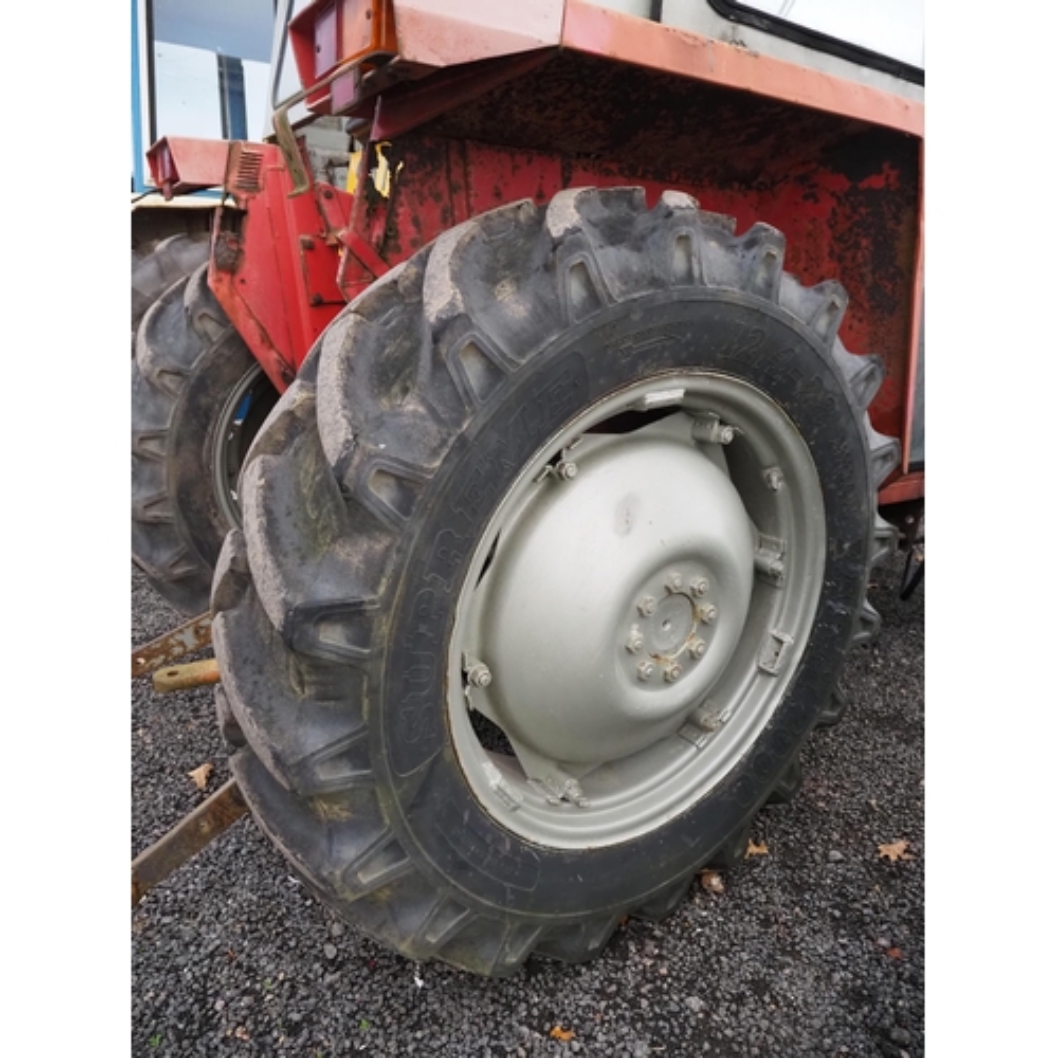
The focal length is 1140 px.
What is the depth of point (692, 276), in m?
1.964
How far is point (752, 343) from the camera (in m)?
2.060
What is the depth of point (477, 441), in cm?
178.8
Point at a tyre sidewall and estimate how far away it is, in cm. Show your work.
Pixel: (462, 525)
Endpoints: (462, 894), (750, 297)
Span in pixels = sqrt((750 - 462)^2 + (894 - 297)^2) = 663 px
Actual span ≈ 114.0 cm
Distance from the camera = focal length * actual span / span in pixels = 1140 * 114.0 / 663 = 196.0 cm
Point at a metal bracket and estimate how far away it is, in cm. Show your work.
Pixel: (174, 646)
Endpoints: (134, 667), (212, 623)
Span in pixels = sqrt((212 - 134)^2 + (667 - 623)^2) = 90 px
Actual span ≈ 21.8 cm
Distance from the camera = focal length * actual span / span in pixels = 1140 * 21.8 / 90 = 276.1 cm
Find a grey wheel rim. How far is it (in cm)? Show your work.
Pixel: (635, 610)
Endpoints: (521, 834), (750, 386)
Span in pixels = sqrt((750 - 521)^2 + (834 - 386)^2) = 503 px
Actual span ≈ 95.7 cm
Distance from the camera = focal length * actual span / span in pixels = 1140 * 95.7 / 503 = 216.9 cm
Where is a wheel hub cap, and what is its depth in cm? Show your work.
Pixel: (608, 593)
Endpoints: (544, 754), (688, 449)
Span in pixels = sqrt((688 - 544)^2 + (754 - 449)^2) = 337 px
Actual span ≈ 62.2 cm
Distance from the camera = focal length * actual span / span in pixels = 1140 * 62.2 / 337 = 210.4 cm
